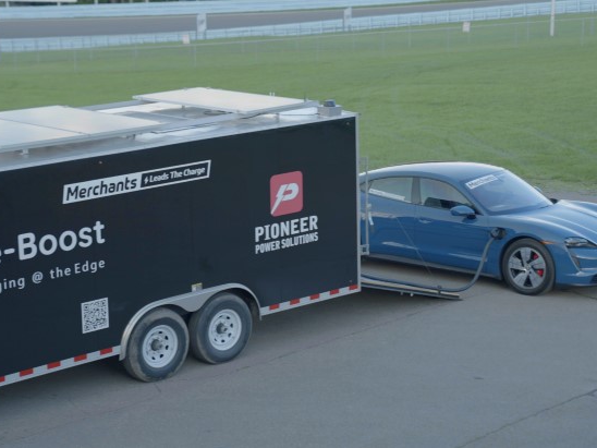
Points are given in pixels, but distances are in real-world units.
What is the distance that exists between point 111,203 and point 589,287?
6.30m

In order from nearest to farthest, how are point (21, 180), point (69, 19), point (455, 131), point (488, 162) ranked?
1. point (21, 180)
2. point (488, 162)
3. point (455, 131)
4. point (69, 19)

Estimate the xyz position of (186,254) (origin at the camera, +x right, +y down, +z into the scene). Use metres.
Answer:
(-1.03, 0.28, 9.95)

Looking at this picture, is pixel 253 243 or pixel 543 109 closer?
pixel 253 243

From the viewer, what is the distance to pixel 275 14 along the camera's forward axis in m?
66.8

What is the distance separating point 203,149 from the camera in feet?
32.7

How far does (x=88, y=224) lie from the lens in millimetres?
9249

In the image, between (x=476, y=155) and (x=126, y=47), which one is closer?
(x=476, y=155)

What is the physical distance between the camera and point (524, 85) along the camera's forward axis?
32.3 metres

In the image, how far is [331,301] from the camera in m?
12.8

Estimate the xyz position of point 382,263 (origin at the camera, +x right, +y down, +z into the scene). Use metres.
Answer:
(1.13, 0.53, 14.35)

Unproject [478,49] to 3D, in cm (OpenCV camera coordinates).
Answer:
(751, -726, 4451)

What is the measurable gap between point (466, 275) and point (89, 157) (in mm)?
5992

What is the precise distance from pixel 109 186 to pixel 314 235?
249cm

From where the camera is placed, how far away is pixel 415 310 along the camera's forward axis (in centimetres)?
1221

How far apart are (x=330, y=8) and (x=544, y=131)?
158 ft

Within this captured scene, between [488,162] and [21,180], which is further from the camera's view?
[488,162]

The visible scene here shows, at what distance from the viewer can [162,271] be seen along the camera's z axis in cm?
980

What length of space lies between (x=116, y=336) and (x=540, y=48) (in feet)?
118

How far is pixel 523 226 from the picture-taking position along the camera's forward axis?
41.1 feet

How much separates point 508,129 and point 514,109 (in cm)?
301

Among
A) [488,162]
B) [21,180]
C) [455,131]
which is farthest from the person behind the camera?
[455,131]

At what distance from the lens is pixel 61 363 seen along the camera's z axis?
30.3ft
